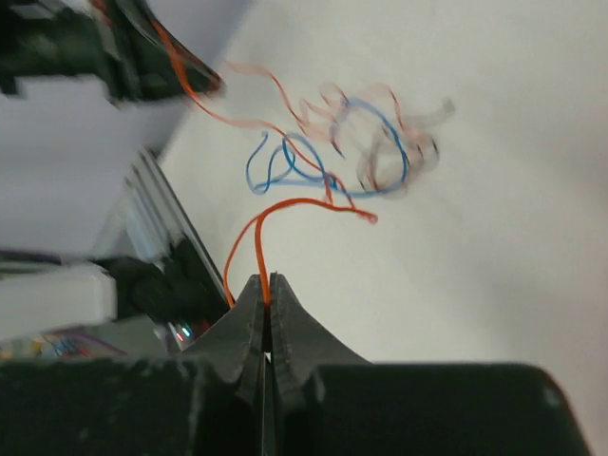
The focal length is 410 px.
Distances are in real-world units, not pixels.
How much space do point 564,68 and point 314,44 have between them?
0.270 m

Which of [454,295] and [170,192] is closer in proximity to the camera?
[454,295]

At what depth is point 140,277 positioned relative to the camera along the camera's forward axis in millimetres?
477

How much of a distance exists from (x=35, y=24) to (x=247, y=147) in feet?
0.889

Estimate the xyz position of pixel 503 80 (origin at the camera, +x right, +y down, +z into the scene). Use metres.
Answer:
(0.169, -0.125, 0.361)

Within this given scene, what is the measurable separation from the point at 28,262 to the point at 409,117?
2.321 ft

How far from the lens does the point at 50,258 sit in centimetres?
75.3

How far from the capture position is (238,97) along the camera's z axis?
1.885 ft

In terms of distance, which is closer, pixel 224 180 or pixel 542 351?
pixel 542 351

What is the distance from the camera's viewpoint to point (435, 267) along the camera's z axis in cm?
37.4

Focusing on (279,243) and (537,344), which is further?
(279,243)

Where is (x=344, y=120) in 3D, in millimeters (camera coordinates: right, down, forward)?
(43, -118, 457)

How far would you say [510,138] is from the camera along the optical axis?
35.1 centimetres

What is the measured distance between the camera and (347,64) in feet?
1.526

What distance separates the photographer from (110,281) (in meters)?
0.443

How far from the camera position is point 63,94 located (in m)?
0.577

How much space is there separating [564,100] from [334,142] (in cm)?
21.1

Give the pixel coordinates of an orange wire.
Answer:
(260, 253)
